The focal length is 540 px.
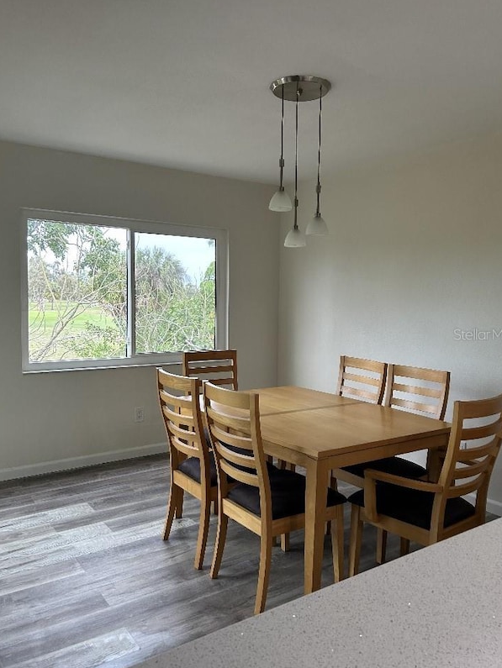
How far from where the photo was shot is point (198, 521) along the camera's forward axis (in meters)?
3.27

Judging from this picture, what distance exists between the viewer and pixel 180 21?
2.07 m

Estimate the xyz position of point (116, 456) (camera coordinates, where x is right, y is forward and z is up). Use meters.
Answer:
(-1.11, 4.44, -1.02)

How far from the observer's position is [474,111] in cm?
306

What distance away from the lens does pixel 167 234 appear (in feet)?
15.3

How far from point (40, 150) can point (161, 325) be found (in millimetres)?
1670

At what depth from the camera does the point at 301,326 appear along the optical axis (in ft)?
16.7

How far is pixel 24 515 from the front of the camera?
3.37 meters

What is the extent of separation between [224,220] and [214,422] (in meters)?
2.81

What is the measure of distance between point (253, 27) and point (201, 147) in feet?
5.90

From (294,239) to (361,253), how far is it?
1.51 meters

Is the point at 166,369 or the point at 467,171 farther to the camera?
the point at 166,369

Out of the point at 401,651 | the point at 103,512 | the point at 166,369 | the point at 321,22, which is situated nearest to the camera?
the point at 401,651

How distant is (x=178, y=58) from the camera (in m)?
2.40

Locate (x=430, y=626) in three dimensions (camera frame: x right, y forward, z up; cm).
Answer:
(26, 79, -43)

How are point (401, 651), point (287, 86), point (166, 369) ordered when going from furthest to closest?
1. point (166, 369)
2. point (287, 86)
3. point (401, 651)

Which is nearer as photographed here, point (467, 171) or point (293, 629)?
point (293, 629)

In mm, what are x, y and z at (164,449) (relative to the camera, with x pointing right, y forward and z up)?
(-759, 4702, -1016)

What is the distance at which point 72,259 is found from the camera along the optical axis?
166 inches

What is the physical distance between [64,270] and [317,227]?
2202 mm

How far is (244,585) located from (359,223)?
2981 mm

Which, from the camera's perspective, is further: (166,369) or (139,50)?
(166,369)

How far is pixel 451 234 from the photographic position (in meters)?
3.73
